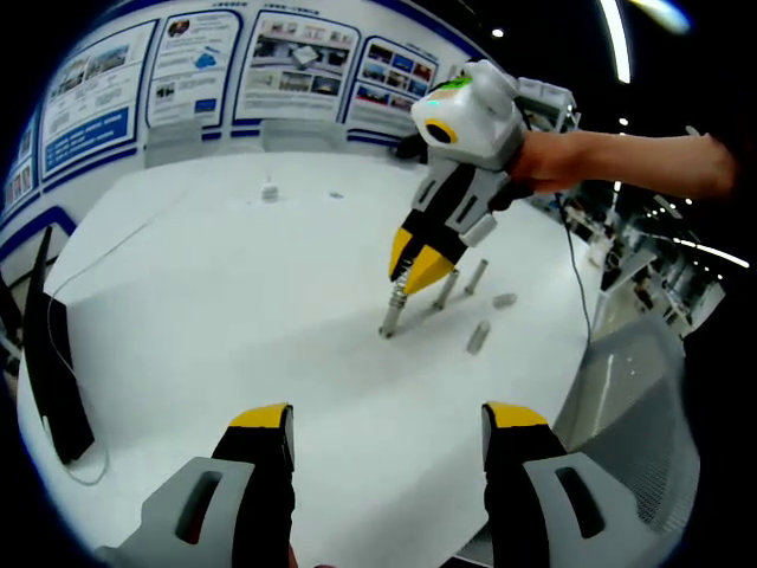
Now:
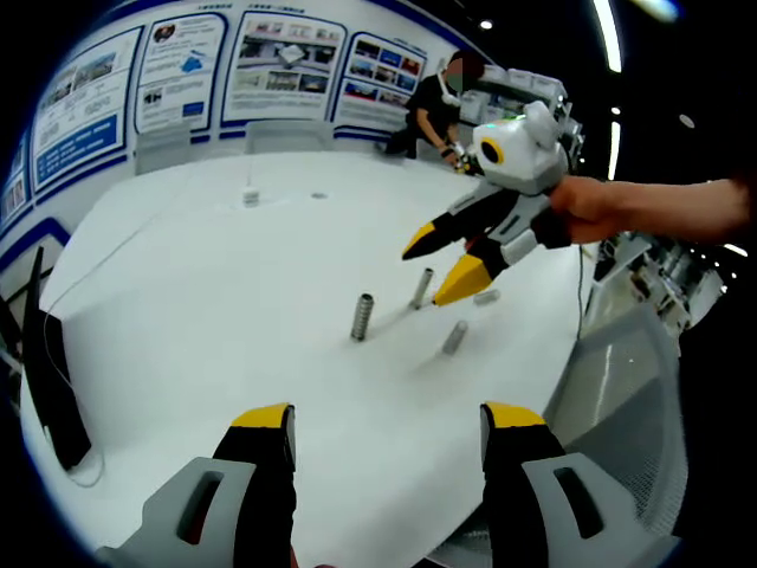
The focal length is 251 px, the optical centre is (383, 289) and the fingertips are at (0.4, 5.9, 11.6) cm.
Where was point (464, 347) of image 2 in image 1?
[485, 348]
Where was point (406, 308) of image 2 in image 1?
[430, 308]
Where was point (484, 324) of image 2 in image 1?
[502, 326]
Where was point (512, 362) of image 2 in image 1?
[528, 364]
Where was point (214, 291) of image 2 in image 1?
[227, 285]
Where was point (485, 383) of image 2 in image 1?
[499, 385]
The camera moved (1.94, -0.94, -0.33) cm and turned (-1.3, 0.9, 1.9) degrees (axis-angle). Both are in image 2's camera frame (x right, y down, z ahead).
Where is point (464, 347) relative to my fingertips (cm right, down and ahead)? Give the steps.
Match in image 1: (485, 348)
Lens distortion: too large to triangulate
Estimated depth ≈ 28.8 cm
Right of the camera ≈ 9.9 cm
Down from the camera ≈ 7.0 cm
From the fingertips = (right, down, depth) - fingertips = (9.9, 7.0, 28.8) - (0.4, 5.9, 11.6) = (9.5, 1.1, 17.2) cm
Between the fingers? no
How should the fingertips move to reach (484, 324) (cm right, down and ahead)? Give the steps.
Match in image 1: (502, 326)
Lens distortion: too large to triangulate
Estimated depth ≈ 33.0 cm
Right of the camera ≈ 14.2 cm
Down from the camera ≈ 4.9 cm
From the fingertips = (right, down, depth) - fingertips = (14.2, 4.9, 33.0) - (0.4, 5.9, 11.6) = (13.8, -1.0, 21.4) cm
Between the fingers? no
